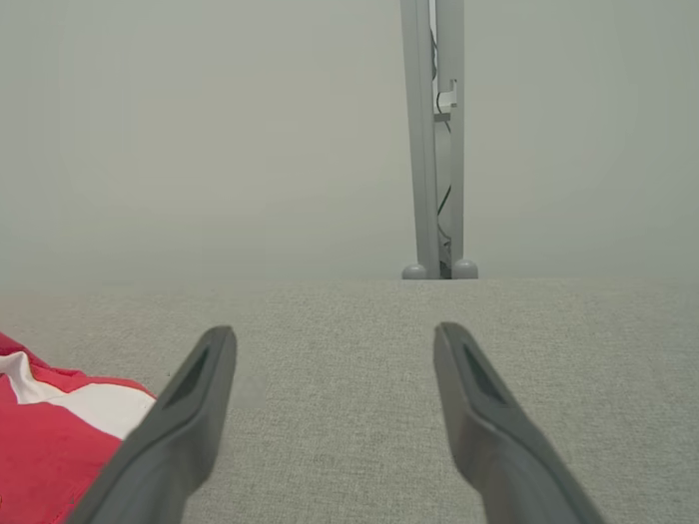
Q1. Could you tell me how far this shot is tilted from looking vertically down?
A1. about 67 deg

